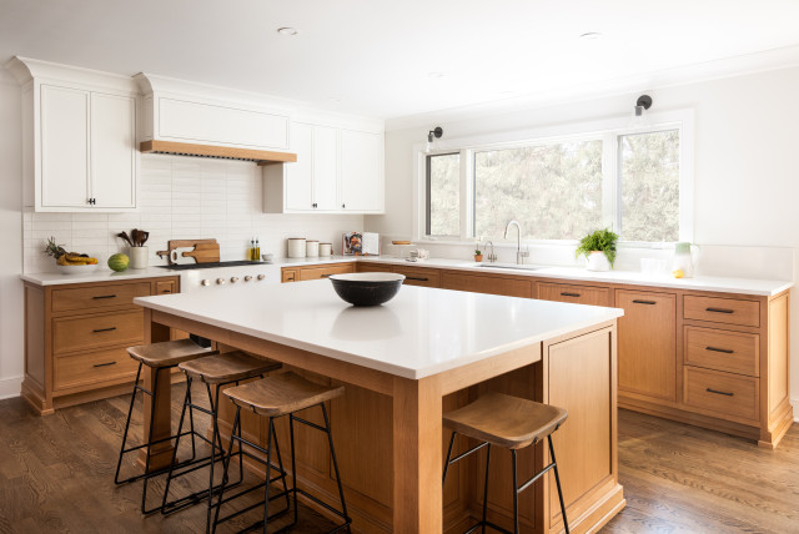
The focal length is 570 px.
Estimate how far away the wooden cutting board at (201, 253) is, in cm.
539.8
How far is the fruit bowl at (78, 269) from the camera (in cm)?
434.4
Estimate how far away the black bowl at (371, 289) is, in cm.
270.3
